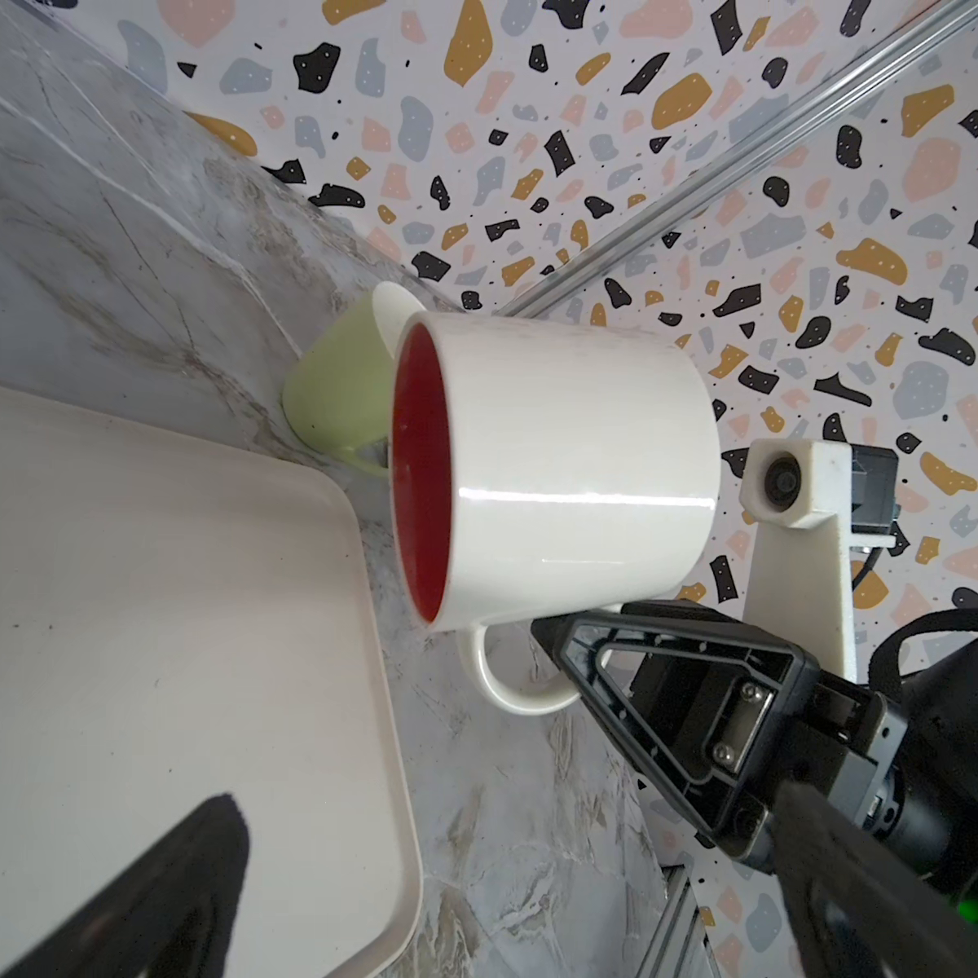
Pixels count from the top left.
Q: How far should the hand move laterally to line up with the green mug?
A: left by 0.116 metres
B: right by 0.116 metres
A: A
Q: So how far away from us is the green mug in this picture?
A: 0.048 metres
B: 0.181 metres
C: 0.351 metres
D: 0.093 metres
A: C
